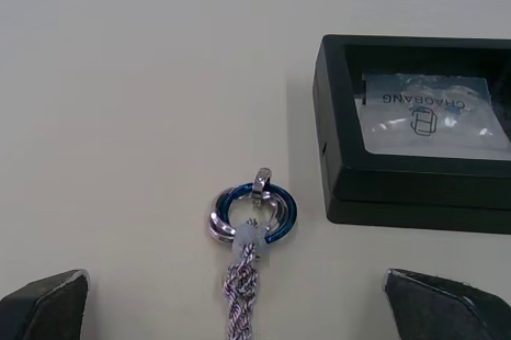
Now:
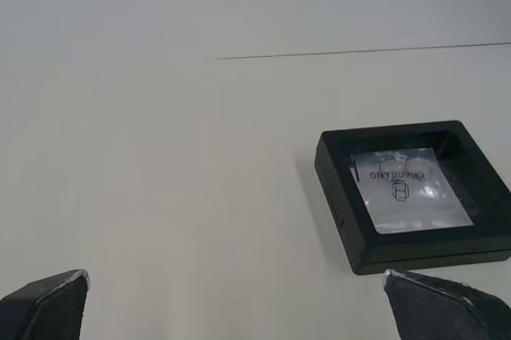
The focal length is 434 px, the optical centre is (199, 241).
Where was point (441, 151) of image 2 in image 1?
[499, 85]
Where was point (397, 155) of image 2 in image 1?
[431, 80]
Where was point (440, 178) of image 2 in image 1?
[488, 113]
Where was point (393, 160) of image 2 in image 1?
[422, 84]
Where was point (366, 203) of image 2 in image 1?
[369, 130]
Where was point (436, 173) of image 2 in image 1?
[484, 108]
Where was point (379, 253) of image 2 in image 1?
[366, 186]
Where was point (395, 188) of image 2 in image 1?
[416, 116]
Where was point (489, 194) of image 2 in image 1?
out of view
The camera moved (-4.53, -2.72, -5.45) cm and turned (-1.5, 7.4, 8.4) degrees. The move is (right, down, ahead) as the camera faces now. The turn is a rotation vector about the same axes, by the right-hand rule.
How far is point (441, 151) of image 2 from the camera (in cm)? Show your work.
In image 1: (499, 85)
Lens distortion: too large to triangulate
Estimated depth ~ 21.0 cm
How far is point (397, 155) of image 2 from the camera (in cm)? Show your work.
In image 1: (431, 80)
Lens distortion: small
Corrected for the turn = (431, 80) rotated by (1.5, -7.4, -8.4) degrees = (340, 49)
Disparity in y = 49 - 155 = -106 px
Pixels from centre = 49 - 241 = -192 px
Depth = (focal length * move down - pixels from centre * move ahead) / disparity = (434 * (-2.72) - (-192) * (-5.45)) / (-106) = (-1180.48 - 1046.4) / (-106) = -2226.88 / (-106) = 21.0 cm
